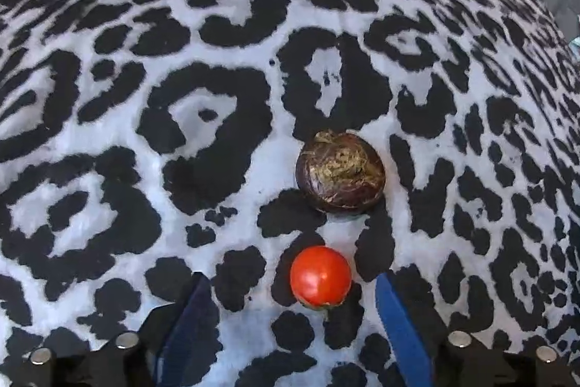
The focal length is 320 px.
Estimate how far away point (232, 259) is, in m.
0.140
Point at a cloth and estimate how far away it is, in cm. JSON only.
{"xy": [102, 129], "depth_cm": 14.0}
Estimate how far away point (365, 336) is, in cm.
14.3
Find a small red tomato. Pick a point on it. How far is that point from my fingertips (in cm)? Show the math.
Where the fingertips would meet: pixel (292, 277), depth ≈ 13.1 cm
Small red tomato: pixel (320, 272), depth ≈ 12.7 cm
Ahead = object depth - fingertip depth = 12.7 - 13.1 = -0.4 cm
Right of the fingertips ≈ 1.2 cm
Down from the fingertips ≈ -0.3 cm
Straight-line distance = sqrt(ahead^2 + right^2 + down^2) = sqrt((-0.4)^2 + 1.2^2 + (-0.3)^2) = 1.3 cm
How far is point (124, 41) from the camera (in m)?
0.152
